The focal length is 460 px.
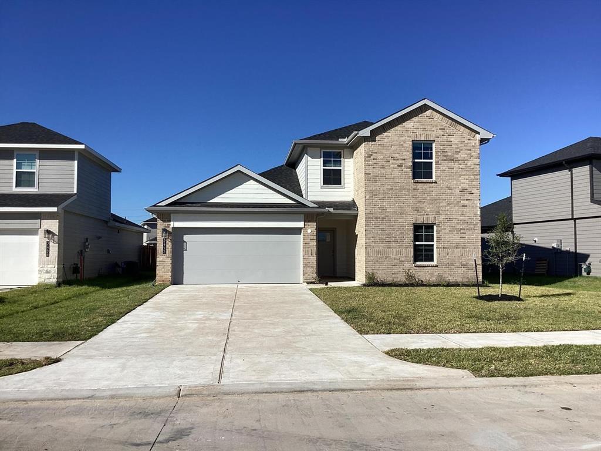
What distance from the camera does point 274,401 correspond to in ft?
18.1

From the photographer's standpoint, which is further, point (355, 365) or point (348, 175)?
point (348, 175)

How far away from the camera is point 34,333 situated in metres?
8.96

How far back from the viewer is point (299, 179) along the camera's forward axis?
2278 cm

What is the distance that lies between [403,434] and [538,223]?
24.0 m

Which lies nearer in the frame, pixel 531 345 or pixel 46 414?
pixel 46 414

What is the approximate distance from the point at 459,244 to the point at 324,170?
6.39 m

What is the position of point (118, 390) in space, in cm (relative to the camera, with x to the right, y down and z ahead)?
(-223, 203, 571)

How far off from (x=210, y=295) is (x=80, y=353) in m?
7.30

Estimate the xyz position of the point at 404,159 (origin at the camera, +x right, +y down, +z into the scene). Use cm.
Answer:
(411, -262, 1839)

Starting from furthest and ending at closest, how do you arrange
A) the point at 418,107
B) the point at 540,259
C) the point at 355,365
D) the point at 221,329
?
the point at 540,259, the point at 418,107, the point at 221,329, the point at 355,365

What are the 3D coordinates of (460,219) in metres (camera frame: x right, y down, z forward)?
(6.38, -0.22, 18.50)

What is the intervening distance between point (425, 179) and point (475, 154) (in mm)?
2290

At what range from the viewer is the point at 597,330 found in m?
9.49

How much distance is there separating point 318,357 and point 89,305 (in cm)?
818

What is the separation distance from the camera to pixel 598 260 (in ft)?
70.9

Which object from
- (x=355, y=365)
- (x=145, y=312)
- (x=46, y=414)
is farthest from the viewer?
(x=145, y=312)

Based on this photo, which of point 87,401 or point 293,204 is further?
point 293,204

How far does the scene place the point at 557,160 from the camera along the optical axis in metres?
23.6

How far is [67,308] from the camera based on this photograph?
40.1ft

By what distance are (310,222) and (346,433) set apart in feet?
46.2

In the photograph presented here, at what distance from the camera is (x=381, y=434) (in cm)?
456

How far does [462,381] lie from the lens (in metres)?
6.15
